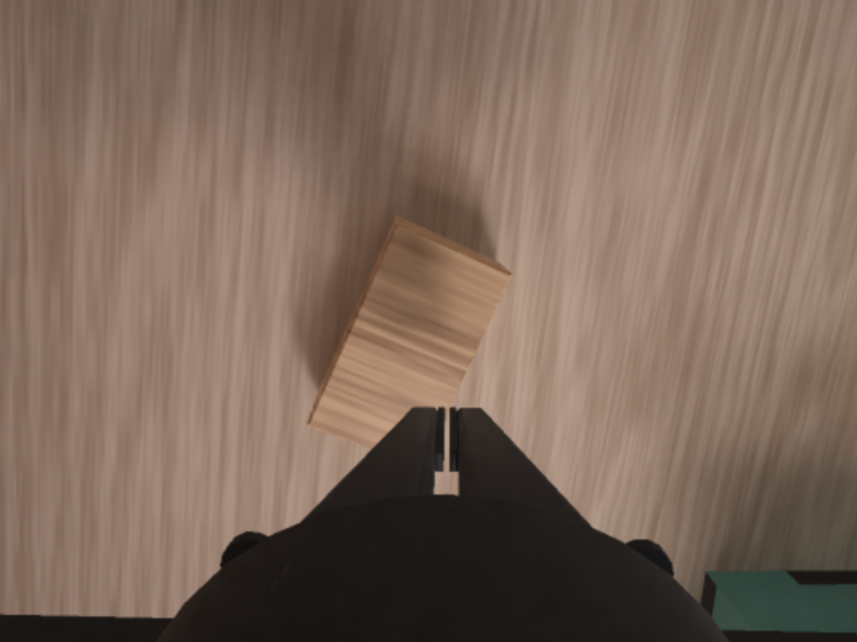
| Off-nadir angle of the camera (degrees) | 15 degrees |
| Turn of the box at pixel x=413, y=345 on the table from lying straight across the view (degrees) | 66 degrees |
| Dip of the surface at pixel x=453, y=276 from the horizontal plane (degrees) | 0 degrees |
